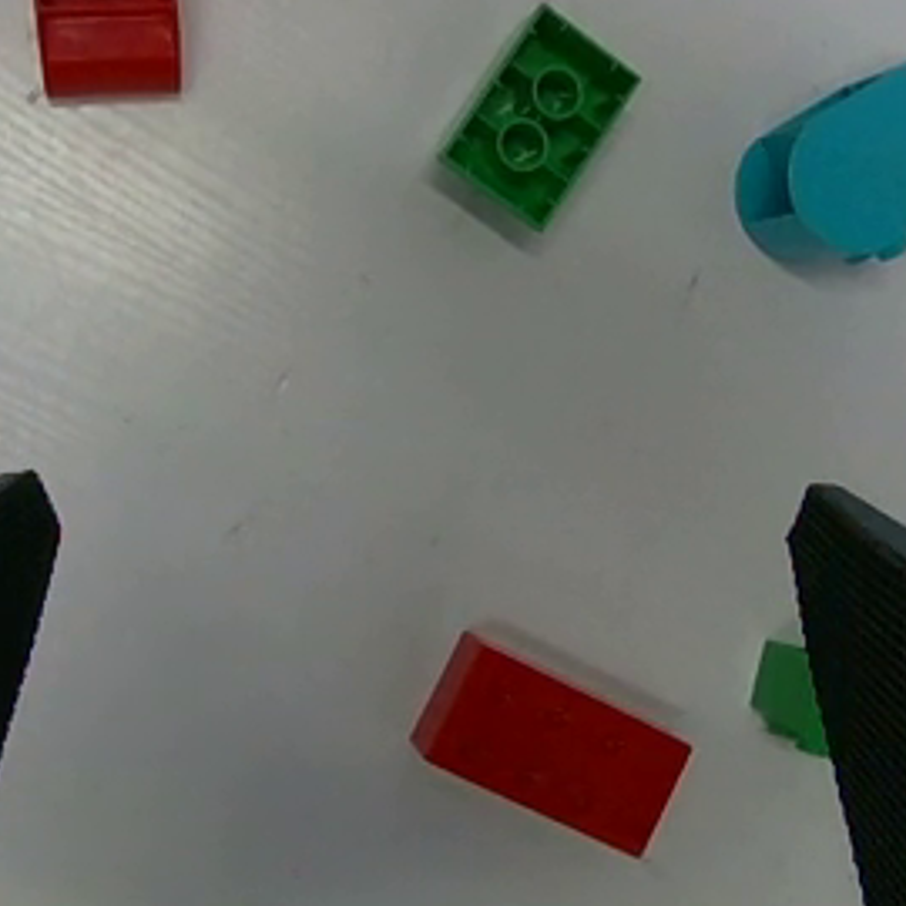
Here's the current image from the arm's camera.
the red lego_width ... 0.03m
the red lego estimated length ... 0.06m
